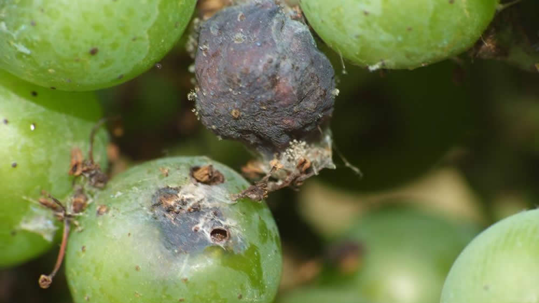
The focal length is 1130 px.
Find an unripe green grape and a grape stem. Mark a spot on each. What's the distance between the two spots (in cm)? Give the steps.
Unripe green grape: pixel (174, 239), depth ~ 6.9 cm
Grape stem: pixel (62, 246), depth ~ 7.3 cm
Difference in the image plane ~ 0.8 cm
Depth difference = 7.3 - 6.9 = 0.4 cm
Distance = sqrt(difference in the image plane**2 + depth difference**2) = sqrt(0.8**2 + 0.4**2) = 0.9 cm
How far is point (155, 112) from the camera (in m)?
0.095
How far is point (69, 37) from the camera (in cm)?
6.6
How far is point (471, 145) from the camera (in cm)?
9.7
